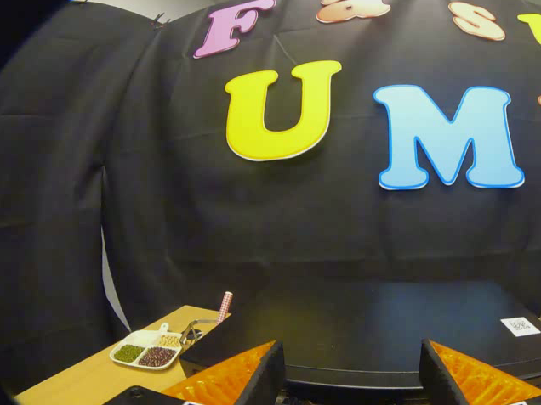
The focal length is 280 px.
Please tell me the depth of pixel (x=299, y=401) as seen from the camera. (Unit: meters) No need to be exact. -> 0.15 m
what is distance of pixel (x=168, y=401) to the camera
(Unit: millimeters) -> 70 mm
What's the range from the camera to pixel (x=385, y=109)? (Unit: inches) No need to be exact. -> 24 in
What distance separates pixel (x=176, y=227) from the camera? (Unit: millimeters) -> 777 mm
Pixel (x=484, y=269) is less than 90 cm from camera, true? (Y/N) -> Y
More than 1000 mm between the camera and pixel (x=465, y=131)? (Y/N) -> N
